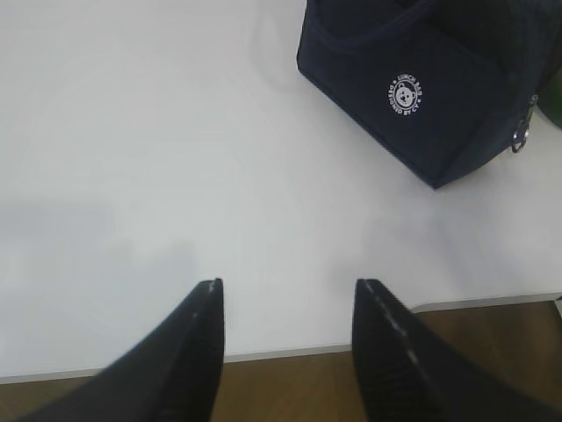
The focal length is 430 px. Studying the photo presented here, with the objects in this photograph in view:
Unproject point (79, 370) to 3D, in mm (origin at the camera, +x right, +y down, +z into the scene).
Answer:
(-126, 106, 269)

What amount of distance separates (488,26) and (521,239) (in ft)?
0.566

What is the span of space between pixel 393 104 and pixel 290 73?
147 millimetres

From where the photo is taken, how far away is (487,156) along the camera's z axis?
33.7 centimetres

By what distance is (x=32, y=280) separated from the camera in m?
0.301

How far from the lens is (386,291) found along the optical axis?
10.9 centimetres

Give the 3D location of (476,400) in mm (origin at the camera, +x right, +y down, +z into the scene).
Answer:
(29, 31, 66)

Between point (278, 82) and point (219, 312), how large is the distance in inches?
14.67

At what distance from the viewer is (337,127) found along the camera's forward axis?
0.413 m

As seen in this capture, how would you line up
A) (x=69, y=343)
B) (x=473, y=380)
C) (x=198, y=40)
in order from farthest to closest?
1. (x=198, y=40)
2. (x=69, y=343)
3. (x=473, y=380)

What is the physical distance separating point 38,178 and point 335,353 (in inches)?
10.68

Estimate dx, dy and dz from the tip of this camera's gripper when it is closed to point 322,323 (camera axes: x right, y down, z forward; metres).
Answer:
(0.024, 0.053, 0.175)

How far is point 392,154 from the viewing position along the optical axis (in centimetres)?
38.9

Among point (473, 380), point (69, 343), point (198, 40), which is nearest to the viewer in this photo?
point (473, 380)

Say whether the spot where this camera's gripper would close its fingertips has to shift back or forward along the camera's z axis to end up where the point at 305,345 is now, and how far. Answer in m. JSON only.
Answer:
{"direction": "forward", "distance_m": 0.166}

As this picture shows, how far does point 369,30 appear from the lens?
0.327 meters

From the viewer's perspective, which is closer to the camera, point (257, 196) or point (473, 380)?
point (473, 380)

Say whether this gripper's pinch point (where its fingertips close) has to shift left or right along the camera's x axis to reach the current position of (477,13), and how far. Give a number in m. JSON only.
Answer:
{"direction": "right", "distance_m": 0.116}

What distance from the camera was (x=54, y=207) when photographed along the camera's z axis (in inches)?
13.30

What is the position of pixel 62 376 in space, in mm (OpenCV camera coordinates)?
(-135, 109, 266)

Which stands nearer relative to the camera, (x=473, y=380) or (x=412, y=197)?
(x=473, y=380)

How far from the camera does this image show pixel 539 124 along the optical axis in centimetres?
43.0

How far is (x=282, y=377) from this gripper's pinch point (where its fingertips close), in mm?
173

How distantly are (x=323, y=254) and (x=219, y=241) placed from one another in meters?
0.081

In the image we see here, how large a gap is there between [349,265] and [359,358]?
0.703ft

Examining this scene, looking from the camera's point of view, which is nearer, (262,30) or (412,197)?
(412,197)

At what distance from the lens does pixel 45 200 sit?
34.1 cm
